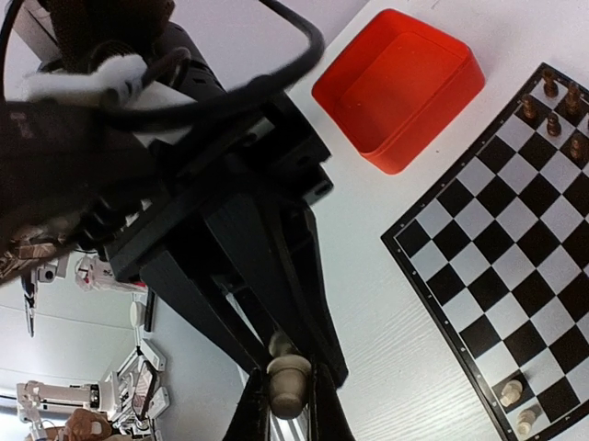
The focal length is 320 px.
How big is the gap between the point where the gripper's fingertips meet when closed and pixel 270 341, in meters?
0.033

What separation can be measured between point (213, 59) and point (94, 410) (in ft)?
3.578

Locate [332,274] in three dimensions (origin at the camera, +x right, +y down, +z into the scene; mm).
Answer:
(58, 70, 409)

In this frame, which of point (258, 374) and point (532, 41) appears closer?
point (258, 374)

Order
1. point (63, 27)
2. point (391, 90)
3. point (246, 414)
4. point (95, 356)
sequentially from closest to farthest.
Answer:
1. point (246, 414)
2. point (63, 27)
3. point (391, 90)
4. point (95, 356)

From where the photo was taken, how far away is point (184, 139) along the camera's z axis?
0.106m

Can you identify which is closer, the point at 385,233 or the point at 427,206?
the point at 427,206

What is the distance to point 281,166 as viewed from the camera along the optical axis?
0.413 ft

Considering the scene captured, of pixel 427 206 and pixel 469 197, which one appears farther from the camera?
pixel 427 206

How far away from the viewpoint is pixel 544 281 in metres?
0.209

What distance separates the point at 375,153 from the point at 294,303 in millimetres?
276

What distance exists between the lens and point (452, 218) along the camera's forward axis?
0.961 ft

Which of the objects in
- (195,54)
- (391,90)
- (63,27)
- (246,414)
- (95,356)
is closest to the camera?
(246,414)

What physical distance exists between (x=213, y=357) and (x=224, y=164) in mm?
528

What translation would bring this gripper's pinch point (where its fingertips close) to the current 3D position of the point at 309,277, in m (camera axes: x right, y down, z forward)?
(0.010, -0.028, 0.039)

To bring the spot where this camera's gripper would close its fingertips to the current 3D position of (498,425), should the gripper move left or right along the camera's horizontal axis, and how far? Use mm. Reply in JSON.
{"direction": "right", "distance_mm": 189}

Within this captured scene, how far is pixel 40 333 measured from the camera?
1.383 metres

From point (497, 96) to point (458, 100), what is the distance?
1.93 inches

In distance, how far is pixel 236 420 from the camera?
6.4 centimetres

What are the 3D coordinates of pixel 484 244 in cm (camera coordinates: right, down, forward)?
(18.6, 2.3, 26.1)

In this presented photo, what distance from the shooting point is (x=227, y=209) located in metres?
0.100

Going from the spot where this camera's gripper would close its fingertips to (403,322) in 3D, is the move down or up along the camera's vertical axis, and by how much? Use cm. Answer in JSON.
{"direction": "down", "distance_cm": 6.0}

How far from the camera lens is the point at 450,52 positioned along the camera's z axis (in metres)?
0.340

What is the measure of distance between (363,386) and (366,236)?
183 millimetres

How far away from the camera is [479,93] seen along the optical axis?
1.009 ft

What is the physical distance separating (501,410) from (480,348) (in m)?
0.064

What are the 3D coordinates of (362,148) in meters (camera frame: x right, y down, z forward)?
(0.094, -0.092, 0.386)
